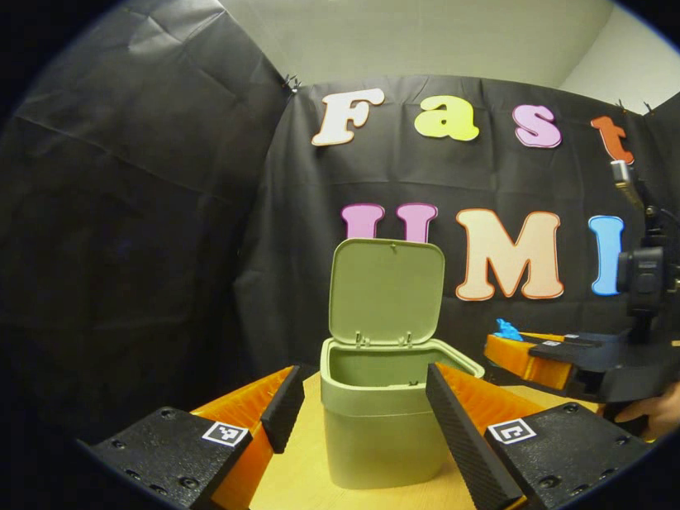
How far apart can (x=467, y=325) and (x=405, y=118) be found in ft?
2.643

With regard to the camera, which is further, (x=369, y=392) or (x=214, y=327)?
(x=214, y=327)

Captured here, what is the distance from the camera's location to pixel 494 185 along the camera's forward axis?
2.217 feet

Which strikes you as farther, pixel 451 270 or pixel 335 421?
pixel 451 270

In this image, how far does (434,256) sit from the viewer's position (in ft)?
1.363

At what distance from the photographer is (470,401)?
0.091 m

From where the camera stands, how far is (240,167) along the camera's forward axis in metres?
0.762

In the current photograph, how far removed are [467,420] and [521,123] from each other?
39.91 inches

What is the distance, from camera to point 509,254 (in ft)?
2.088

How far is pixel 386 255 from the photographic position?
406 millimetres

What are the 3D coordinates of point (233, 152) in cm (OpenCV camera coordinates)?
(-33.8, -35.3, 71.6)

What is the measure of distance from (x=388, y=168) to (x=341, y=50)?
5.104 ft

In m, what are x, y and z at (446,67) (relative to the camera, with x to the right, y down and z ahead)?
(0.704, -1.509, 1.298)

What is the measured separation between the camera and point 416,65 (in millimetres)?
1281

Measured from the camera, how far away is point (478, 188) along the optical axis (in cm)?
69.2

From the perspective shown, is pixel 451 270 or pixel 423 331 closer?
pixel 423 331

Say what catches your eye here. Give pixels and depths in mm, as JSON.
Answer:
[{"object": "lid", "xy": [385, 292], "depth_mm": 416}]

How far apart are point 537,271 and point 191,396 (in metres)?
1.083
